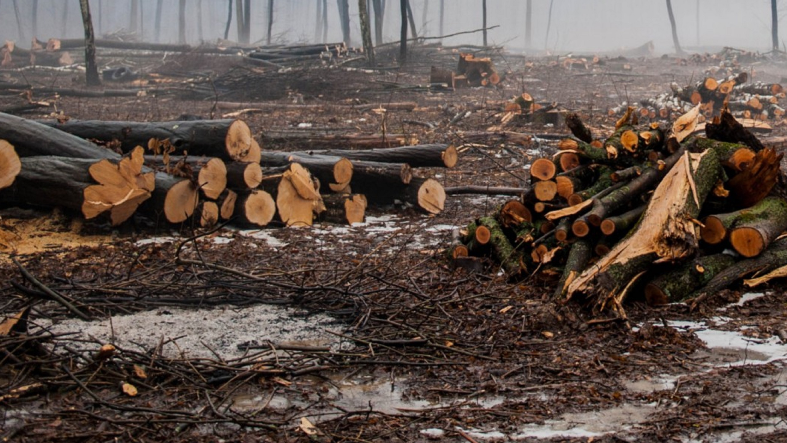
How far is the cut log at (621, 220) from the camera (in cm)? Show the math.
Opposite edges: (599, 226), (645, 209)
Actual size ≈ 32.1 cm
Size in the image = √((645 - 599)² + (226 - 209)²) = 49 px
Focal length ≈ 750 px
Distance = focal length · actual size / size in the image = 750 · 32.1 / 49 = 491.3 cm
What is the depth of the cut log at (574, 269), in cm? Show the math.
Opposite edges: (581, 240), (560, 298)
Actual size ≈ 40.0 cm
Size in the image = √((581 - 560)² + (298 - 240)²) = 62 px
Distance = focal length · actual size / size in the image = 750 · 40.0 / 62 = 483.9 cm
